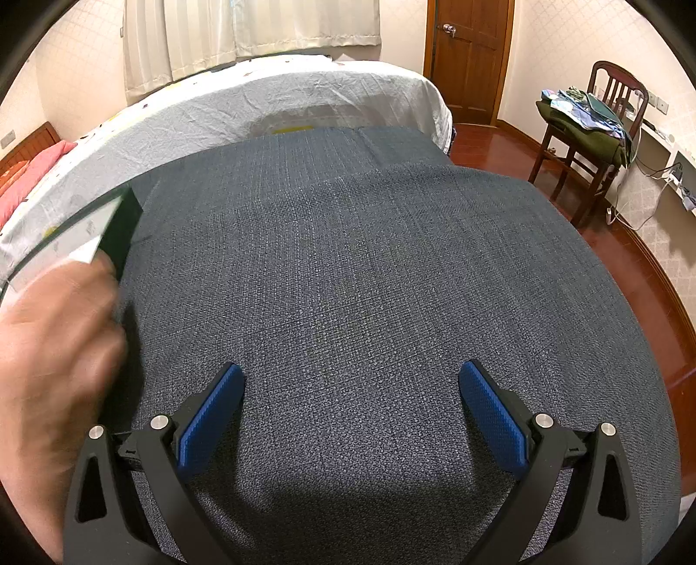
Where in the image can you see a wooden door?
(468, 57)

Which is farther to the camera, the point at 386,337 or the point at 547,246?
the point at 547,246

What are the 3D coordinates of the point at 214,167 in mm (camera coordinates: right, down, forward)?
(-163, -148, 263)

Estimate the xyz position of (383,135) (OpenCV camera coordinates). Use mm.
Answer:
(43, -207, 309)

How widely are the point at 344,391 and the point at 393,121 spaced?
425mm

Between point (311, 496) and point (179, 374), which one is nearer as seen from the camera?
point (311, 496)

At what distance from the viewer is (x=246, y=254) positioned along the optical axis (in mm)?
158

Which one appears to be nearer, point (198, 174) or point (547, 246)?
point (547, 246)

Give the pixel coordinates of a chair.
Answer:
(583, 144)

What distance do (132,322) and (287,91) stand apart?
365 millimetres

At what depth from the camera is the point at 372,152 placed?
267mm

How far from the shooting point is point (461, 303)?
0.439 ft

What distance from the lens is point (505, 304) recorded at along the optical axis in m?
0.13

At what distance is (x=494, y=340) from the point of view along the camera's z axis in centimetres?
12.0

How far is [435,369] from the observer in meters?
0.11

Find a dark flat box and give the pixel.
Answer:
(119, 230)

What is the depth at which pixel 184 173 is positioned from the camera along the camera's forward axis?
265 mm

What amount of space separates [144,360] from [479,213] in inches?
9.60

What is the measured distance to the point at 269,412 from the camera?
0.10 m

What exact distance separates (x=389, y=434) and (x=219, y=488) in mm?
78
